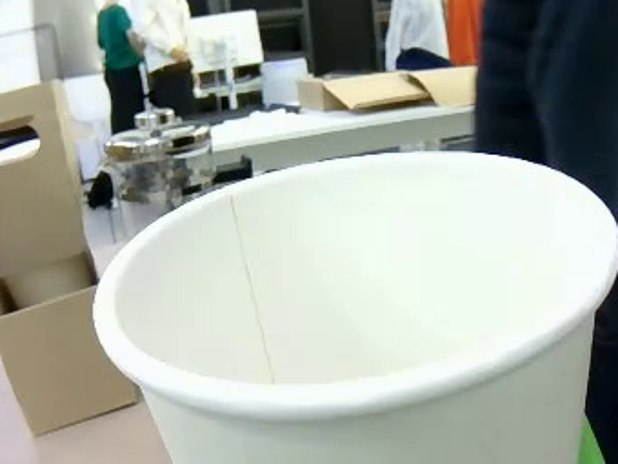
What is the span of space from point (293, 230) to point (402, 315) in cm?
3.0

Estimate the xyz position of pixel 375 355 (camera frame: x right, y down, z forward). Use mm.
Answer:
(15, 28, 146)

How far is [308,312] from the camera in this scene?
143mm

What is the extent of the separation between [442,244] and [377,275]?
1.6cm

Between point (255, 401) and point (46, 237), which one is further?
point (46, 237)

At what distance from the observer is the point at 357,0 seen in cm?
658.9

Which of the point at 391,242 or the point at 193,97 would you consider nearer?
the point at 391,242

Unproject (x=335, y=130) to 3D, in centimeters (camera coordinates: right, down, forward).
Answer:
(6.0, -24.1, 155.3)

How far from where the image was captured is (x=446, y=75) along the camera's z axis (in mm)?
1764

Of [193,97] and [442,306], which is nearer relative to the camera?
[442,306]

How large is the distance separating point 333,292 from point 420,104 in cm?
163.6

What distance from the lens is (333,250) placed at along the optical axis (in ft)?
0.466

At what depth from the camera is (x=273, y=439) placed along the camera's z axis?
7.3 cm

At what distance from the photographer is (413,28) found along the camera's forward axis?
11.483ft

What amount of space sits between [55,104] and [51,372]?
0.191 metres

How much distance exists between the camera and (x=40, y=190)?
0.475 metres

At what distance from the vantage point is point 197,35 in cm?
475.3

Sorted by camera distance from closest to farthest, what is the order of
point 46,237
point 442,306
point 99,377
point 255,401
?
point 255,401, point 442,306, point 99,377, point 46,237

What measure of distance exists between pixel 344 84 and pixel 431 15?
1960 mm

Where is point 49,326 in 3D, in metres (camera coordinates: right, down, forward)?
(-0.171, 0.060, 0.411)

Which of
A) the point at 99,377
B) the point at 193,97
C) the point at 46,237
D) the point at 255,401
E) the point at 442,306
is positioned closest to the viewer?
the point at 255,401

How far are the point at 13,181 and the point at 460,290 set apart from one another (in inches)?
16.45

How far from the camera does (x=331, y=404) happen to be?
0.224 ft
